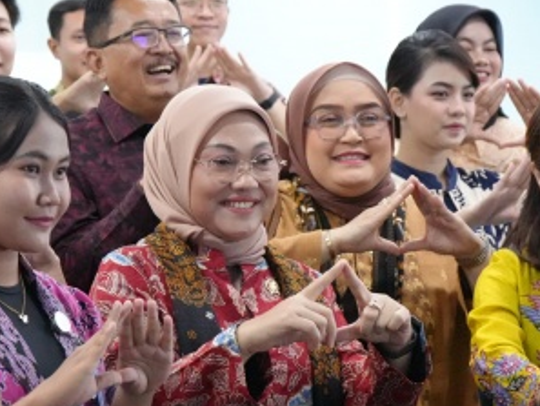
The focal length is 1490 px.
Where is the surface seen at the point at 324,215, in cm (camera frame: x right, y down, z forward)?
(11, 3, 313)

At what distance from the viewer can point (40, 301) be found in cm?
237

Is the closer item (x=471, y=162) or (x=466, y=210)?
(x=466, y=210)

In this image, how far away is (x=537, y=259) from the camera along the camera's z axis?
115 inches

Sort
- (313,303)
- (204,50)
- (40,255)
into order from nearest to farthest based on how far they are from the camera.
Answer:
(313,303) → (40,255) → (204,50)

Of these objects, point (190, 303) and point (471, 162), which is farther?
point (471, 162)

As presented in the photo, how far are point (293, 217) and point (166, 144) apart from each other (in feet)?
1.66

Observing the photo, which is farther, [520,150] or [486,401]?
[520,150]

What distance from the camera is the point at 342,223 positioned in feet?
10.3

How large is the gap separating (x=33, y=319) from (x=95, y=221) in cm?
84

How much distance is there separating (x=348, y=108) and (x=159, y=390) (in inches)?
36.0

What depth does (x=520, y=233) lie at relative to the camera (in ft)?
9.77

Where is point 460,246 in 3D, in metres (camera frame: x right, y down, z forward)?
(0.39, 0.09, 3.03)

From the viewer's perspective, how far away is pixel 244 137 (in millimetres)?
2648

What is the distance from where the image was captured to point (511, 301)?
2.85 m

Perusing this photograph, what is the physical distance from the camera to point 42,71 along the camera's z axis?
5820 mm

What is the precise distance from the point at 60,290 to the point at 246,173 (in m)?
0.42

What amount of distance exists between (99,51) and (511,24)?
403cm

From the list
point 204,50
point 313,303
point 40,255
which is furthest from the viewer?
point 204,50

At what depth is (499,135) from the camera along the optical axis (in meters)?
4.18

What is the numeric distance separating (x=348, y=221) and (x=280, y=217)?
5.6 inches

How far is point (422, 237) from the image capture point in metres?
3.02

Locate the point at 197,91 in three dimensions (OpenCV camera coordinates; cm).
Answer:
(-13, -20, 270)
